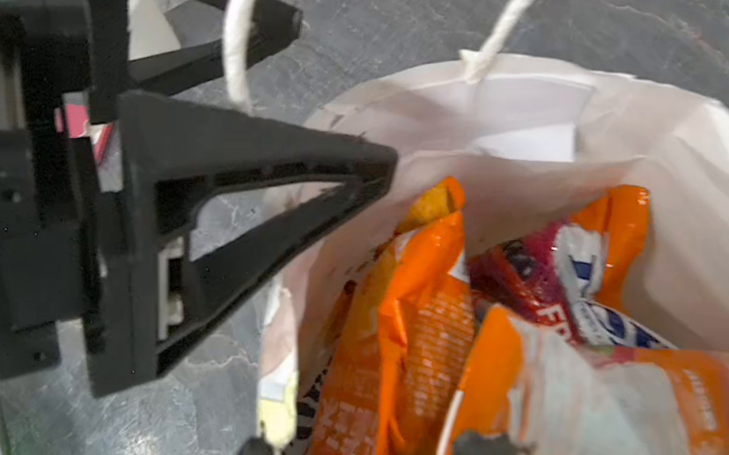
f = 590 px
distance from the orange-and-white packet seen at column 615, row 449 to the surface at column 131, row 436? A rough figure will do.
345 mm.
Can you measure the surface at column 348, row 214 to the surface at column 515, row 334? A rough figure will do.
58 mm.
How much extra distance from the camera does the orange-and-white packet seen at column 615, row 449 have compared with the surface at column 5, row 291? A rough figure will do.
50 mm.
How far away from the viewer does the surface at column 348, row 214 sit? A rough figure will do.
166 mm.
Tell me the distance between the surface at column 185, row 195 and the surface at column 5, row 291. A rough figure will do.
40 mm.
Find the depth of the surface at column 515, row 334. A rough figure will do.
177 mm.
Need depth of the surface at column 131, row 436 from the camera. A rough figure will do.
425 mm.
